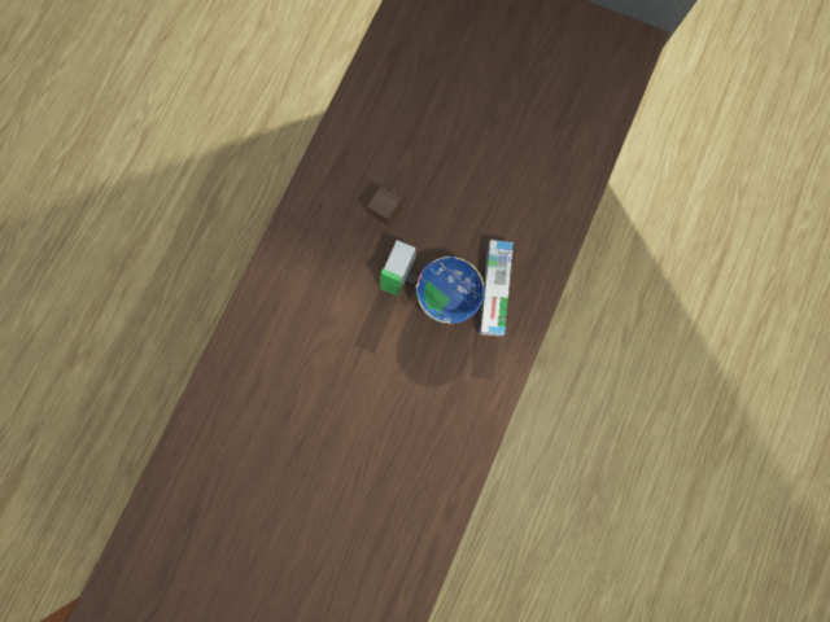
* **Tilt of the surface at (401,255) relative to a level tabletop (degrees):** 1
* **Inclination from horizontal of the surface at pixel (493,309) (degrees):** 0
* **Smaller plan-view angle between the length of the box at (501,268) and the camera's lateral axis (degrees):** 83
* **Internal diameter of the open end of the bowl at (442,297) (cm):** 14.0
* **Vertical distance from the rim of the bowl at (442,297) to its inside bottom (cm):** 6.8
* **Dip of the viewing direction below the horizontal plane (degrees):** 82
